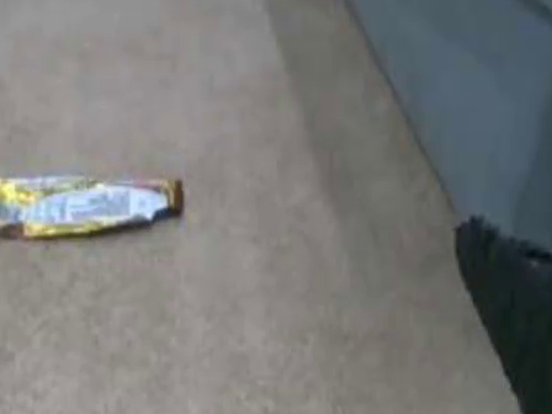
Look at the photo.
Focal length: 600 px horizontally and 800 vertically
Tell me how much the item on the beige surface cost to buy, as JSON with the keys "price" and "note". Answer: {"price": null, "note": "The photo doesn't show what it cost, so I can't tell."}
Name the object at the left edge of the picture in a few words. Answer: A shiny food-style wrapper
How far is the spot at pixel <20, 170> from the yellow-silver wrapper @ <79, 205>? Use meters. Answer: 0.098
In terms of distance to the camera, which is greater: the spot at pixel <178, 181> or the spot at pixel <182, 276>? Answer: spot at pixel <178, 181>
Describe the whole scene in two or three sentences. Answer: A shiny wrapper with yellow, brown and whitish areas lies on a plain beige-gray surface, cut off by the left edge of the photo. A smooth blue-gray area fills the upper right corner, and something black with a ragged edge reaches in at the lower right. The picture is a little blurry, and most of the surface is bare.
